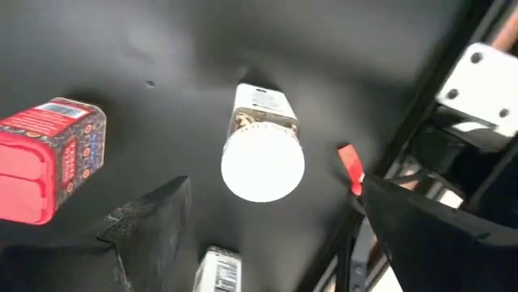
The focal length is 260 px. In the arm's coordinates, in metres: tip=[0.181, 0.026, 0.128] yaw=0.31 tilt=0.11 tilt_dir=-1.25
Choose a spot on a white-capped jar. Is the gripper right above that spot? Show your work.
White-capped jar: at (261, 158)
Where the gripper would land: (277, 152)
Gap right in the image ≈ -0.008 m
Gap up in the image ≈ -0.004 m
Image right, in the arm's axes = (cos(yaw), sin(yaw)) = (cos(0.31), sin(0.31)) = (0.952, 0.305)
Image up, in the arm's axes = (-sin(yaw), cos(yaw)) = (-0.305, 0.952)
Move = gap right × image right + gap up × image up = -0.008 × (0.952, 0.305) + (-0.004) × (-0.305, 0.952) = (-0.006, -0.006) m
Goal = tip + move = (0.181, 0.026) + (-0.006, -0.006) = (0.175, 0.020) m
Distance to move = √((-0.006)² + (-0.006)²) = 0.008 m
Lined up (within 0.02 m)? 0.008 < 0.02, so yes
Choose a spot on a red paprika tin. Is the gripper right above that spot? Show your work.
Red paprika tin: at (48, 158)
Where the gripper would land: (277, 152)
Gap right in the image ≈ -0.145 m
Gap up in the image ≈ -0.019 m
Image right, in the arm's axes = (cos(yaw), sin(yaw)) = (cos(0.31), sin(0.31)) = (0.952, 0.305)
Image up, in the arm's axes = (-sin(yaw), cos(yaw)) = (-0.305, 0.952)
Move = gap right × image right + gap up × image up = -0.145 × (0.952, 0.305) + (-0.019) × (-0.305, 0.952) = (-0.132, -0.062) m
Goal = tip + move = (0.181, 0.026) + (-0.132, -0.062) = (0.049, -0.036) m
Distance to move = √((-0.132)² + (-0.062)²) = 0.146 m
Lined up (within 0.02 m)? 0.146 ≥ 0.02, so no
